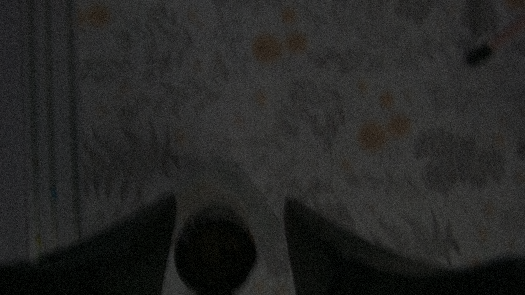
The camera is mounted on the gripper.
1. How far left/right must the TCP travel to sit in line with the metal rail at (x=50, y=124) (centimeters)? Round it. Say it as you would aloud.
left by twenty-four centimetres
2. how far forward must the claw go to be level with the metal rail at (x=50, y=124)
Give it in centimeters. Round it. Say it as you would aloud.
twenty-one centimetres
